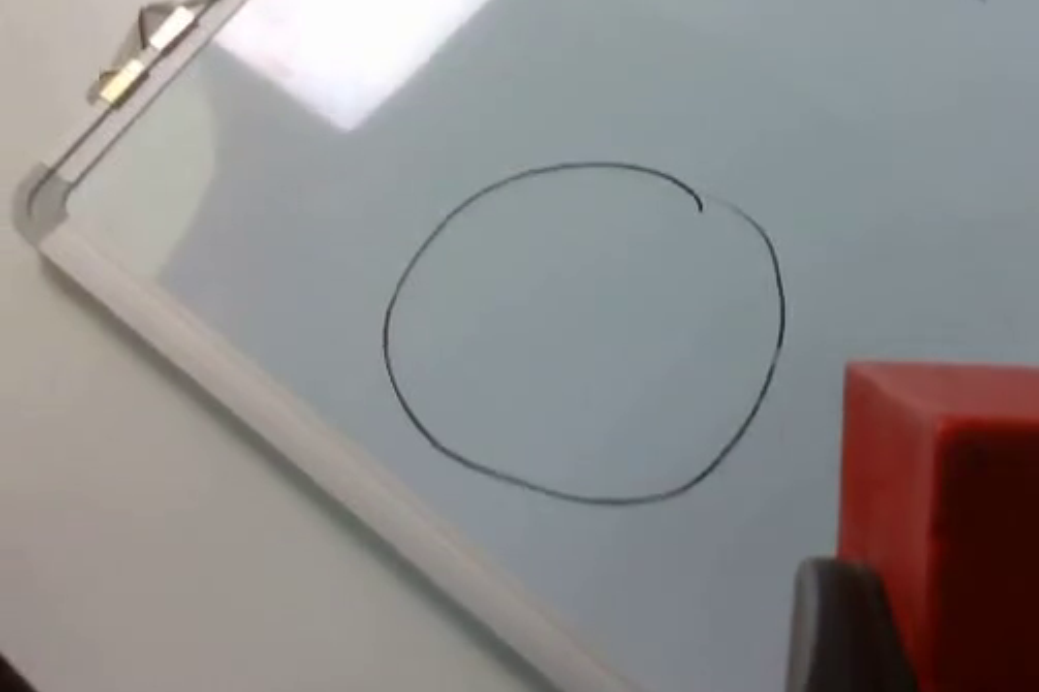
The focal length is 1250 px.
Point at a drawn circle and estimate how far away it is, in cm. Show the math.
Position in the image: (593, 300)
Opposite edges: (409, 262), (765, 395)
Size in the image = sqrt((765 - 409)**2 + (395 - 262)**2) = 380 px
Real size ~ 13.3 cm
Distance from the camera = focal length * real size / size in the image = 1250 * 13.3 / 380 = 43.8 cm
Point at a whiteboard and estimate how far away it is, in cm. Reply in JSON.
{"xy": [635, 108], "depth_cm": 44.7}
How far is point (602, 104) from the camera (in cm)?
45.0
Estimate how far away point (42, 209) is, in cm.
46.7
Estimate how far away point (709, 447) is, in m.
0.400
